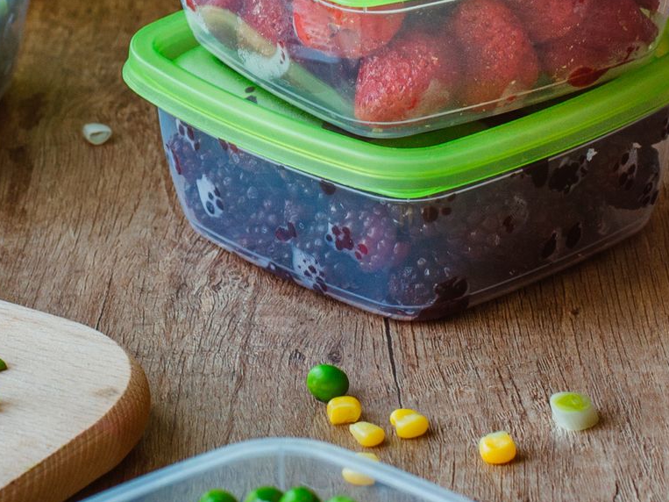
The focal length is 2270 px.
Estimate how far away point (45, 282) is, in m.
0.60
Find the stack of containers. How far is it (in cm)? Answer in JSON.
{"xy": [395, 2], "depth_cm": 55.4}
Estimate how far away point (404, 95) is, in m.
0.56
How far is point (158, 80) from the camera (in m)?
0.60
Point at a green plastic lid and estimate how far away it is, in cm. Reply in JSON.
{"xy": [402, 157], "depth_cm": 55.9}
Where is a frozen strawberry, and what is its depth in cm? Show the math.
Pixel: (600, 40)
Opposite edges: (550, 75), (642, 13)
Apparent span = sqrt((642 - 550)**2 + (75 - 13)**2) = 111 px
Real span ~ 2.8 cm
Distance from the camera = focal length * real span / apparent span = 2270 * 2.8 / 111 = 57.3 cm
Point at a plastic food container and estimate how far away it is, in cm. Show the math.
Pixel: (415, 183)
Opposite edges: (169, 168), (654, 189)
Apparent span = sqrt((654 - 169)**2 + (189 - 168)**2) = 485 px
Real span ~ 12.5 cm
Distance from the camera = focal length * real span / apparent span = 2270 * 12.5 / 485 = 58.5 cm
